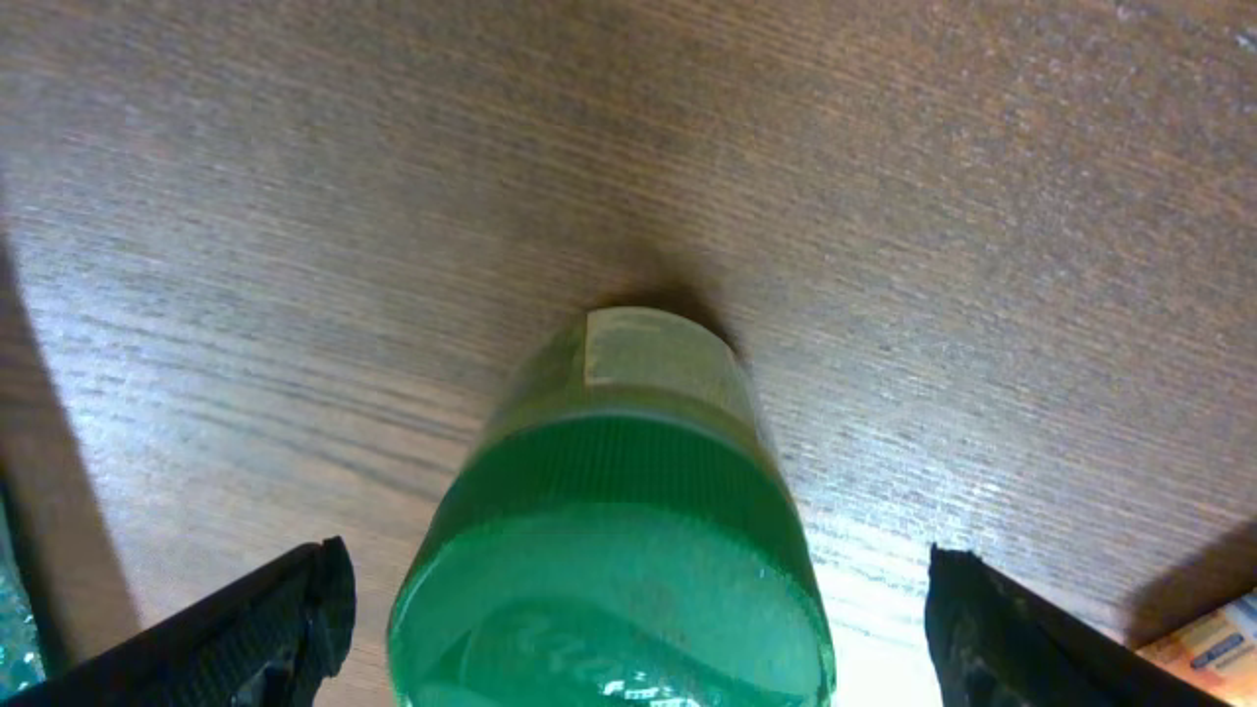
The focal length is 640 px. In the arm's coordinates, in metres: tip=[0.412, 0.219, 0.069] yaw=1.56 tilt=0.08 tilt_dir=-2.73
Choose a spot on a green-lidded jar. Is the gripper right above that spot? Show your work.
Green-lidded jar: at (609, 588)
Going straight down, the gripper lands at: (621, 585)
Gap right in the image ≈ -0.001 m
Gap up in the image ≈ 0.008 m
Image right, in the arm's axes = (cos(yaw), sin(yaw)) = (cos(1.56), sin(1.56)) = (0.011, 1.000)
Image up, in the arm's axes = (-sin(yaw), cos(yaw)) = (-1.000, 0.011)
Move = gap right · image right + gap up · image up = -0.001 · (0.011, 1.000) + 0.008 · (-1.000, 0.011) = (-0.008, -0.001) m
New position = tip + move = (0.412, 0.219) + (-0.008, -0.001) = (0.404, 0.218) m
Distance to move = √((-0.008)² + (-0.001)²) = 0.008 m
Lined up (within 0.02 m)? 0.008 < 0.02, so yes
